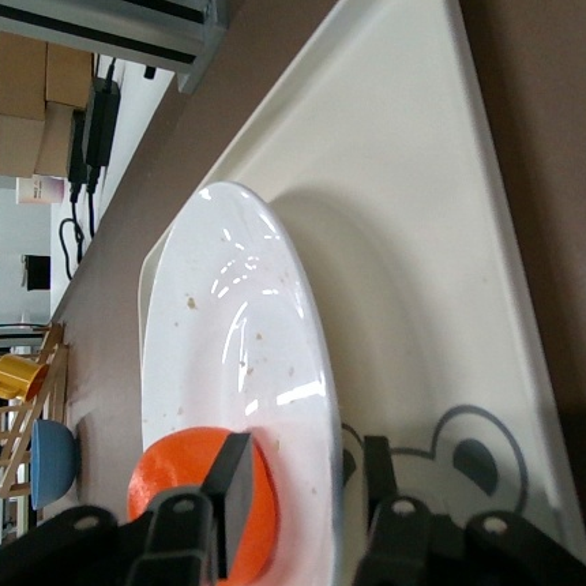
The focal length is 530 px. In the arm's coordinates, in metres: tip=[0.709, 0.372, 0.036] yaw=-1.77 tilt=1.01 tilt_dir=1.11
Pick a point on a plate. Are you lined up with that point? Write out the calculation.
Plate: pixel (235, 353)
Where the gripper would land, going straight down: (332, 462)
Offset right in the image ≈ -0.116 m
Offset up in the image ≈ 0.031 m
Image right, in the arm's axes = (cos(yaw), sin(yaw)) = (cos(-1.77), sin(-1.77)) = (-0.198, -0.980)
Image up, in the arm's axes = (-sin(yaw), cos(yaw)) = (0.980, -0.198)
Move = offset right * image right + offset up * image up = -0.116 * (-0.198, -0.980) + 0.031 * (0.980, -0.198) = (0.053, 0.108) m
New position = tip + move = (0.709, 0.372) + (0.053, 0.108) = (0.762, 0.480) m
Length of the move = sqrt(0.053^2 + 0.108^2) = 0.120 m
Lined up (within 0.02 m)? 0.120 >= 0.02, so no
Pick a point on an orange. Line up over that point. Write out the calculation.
Orange: pixel (180, 459)
Where the gripper would land, going straight down: (332, 462)
Offset right in the image ≈ -0.081 m
Offset up in the image ≈ -0.012 m
Image right, in the arm's axes = (cos(yaw), sin(yaw)) = (cos(-1.77), sin(-1.77)) = (-0.198, -0.980)
Image up, in the arm's axes = (-sin(yaw), cos(yaw)) = (0.980, -0.198)
Move = offset right * image right + offset up * image up = -0.081 * (-0.198, -0.980) + (-0.012) * (0.980, -0.198) = (0.004, 0.082) m
New position = tip + move = (0.709, 0.372) + (0.004, 0.082) = (0.713, 0.454) m
Length of the move = sqrt(0.004^2 + 0.082^2) = 0.082 m
Lined up before the move (within 0.02 m)? 0.082 >= 0.02, so no
